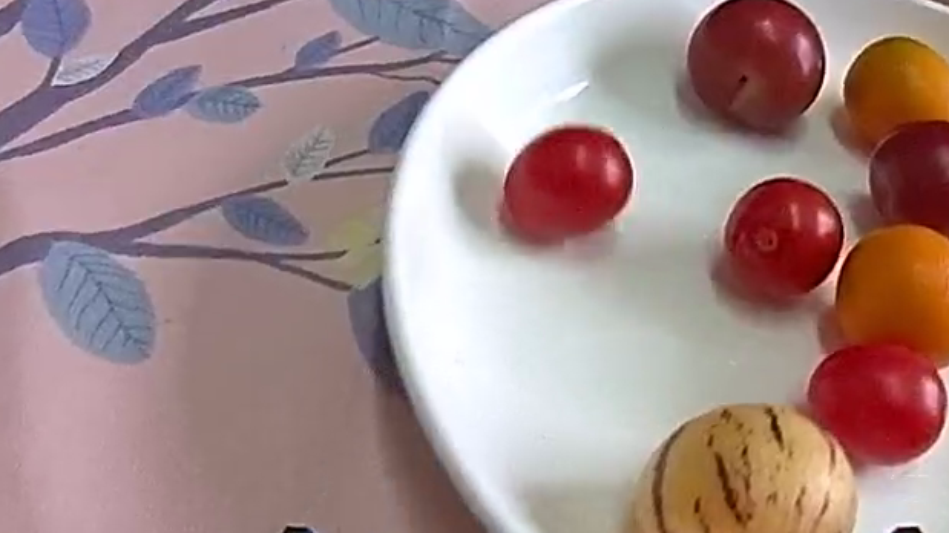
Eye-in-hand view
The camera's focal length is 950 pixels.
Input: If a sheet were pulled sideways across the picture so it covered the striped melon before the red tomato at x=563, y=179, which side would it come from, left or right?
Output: right
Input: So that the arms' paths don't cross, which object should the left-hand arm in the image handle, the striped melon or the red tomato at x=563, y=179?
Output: the red tomato
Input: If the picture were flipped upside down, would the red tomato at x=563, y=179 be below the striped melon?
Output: yes
